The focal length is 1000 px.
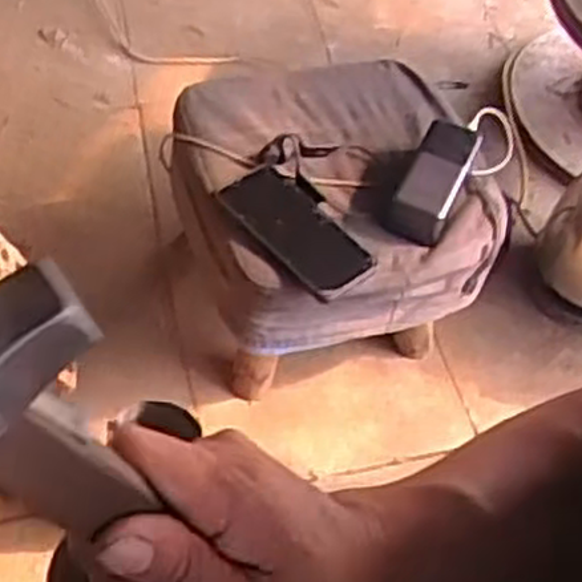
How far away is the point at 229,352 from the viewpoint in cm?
107.6

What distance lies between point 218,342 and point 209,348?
0.040 feet

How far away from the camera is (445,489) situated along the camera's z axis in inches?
16.59

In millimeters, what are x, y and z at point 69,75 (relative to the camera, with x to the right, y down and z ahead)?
(-292, -285, 1308)

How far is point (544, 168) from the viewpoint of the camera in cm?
128.6

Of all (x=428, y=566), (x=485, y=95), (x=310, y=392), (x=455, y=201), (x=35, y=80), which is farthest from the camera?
(x=485, y=95)

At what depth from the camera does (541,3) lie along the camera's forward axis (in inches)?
60.67

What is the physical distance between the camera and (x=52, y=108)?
4.167 feet

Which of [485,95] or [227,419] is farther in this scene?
[485,95]

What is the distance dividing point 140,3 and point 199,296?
1.755ft

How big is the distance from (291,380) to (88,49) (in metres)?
0.57

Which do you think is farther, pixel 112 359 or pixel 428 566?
pixel 112 359

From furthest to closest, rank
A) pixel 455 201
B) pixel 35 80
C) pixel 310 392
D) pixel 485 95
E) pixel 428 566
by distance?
pixel 485 95 → pixel 35 80 → pixel 310 392 → pixel 455 201 → pixel 428 566

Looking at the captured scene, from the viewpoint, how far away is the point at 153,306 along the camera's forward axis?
1129 mm

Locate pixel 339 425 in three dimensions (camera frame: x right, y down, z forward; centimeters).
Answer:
(5.1, 14.2, 106.5)

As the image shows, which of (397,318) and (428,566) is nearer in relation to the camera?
(428,566)

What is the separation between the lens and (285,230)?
92.0 centimetres

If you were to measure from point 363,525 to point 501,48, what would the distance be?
47.75 inches

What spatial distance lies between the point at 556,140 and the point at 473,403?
1.499 feet

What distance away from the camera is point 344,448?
1051 millimetres

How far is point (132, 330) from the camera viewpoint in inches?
42.43

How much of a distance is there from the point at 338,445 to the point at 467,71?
67.1 centimetres

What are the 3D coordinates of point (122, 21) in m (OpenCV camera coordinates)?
(-0.234, -0.374, 1.374)
